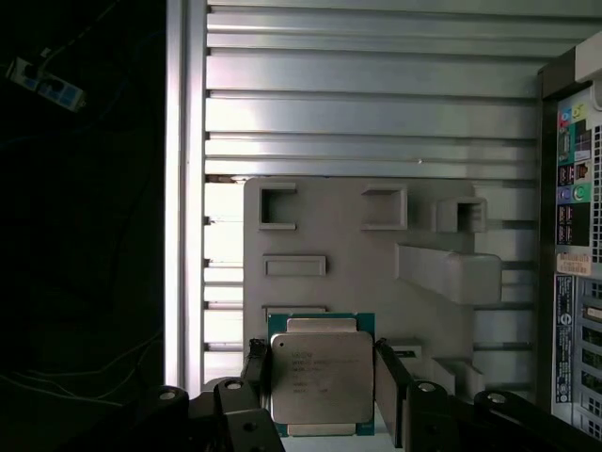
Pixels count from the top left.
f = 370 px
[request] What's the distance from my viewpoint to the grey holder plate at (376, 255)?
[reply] Close to 348 mm.
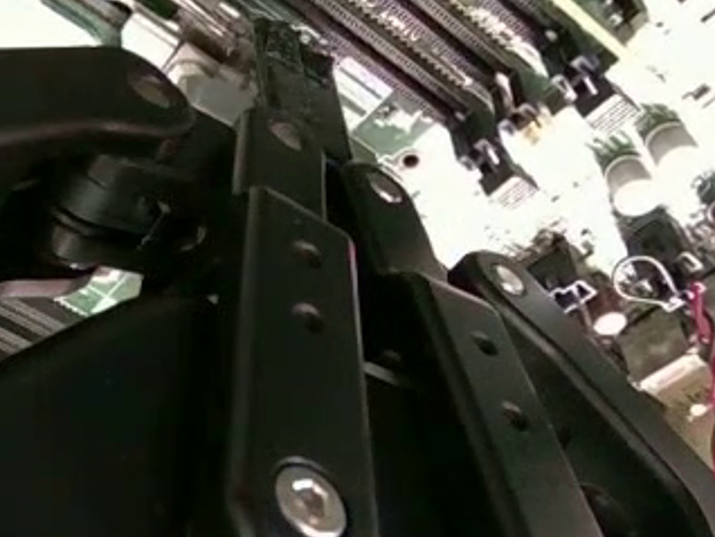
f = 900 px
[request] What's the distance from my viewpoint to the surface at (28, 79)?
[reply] Close to 98 mm.
